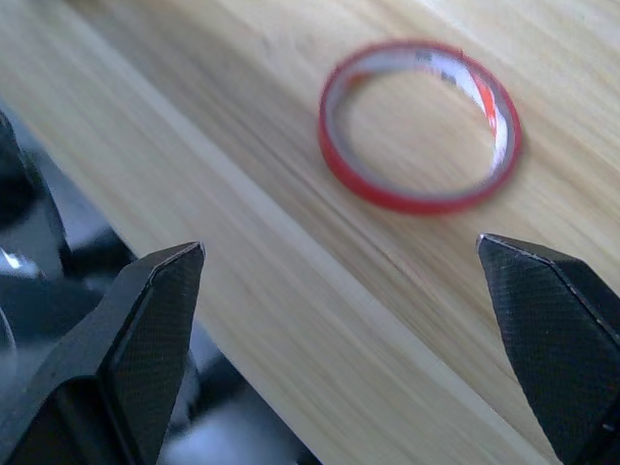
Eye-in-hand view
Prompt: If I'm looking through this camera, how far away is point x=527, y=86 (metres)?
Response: Looks like 0.195m.

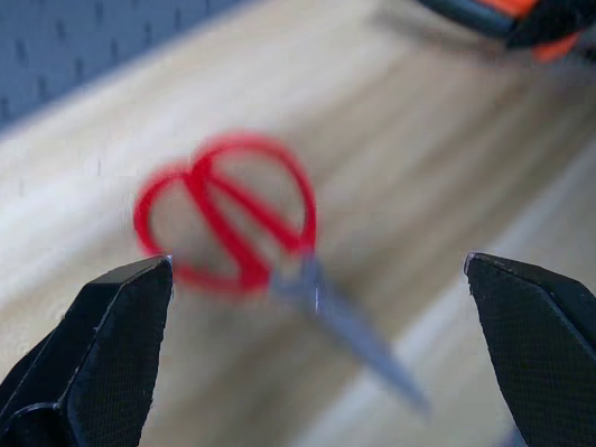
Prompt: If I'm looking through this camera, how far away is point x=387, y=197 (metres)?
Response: Looks like 0.229m.

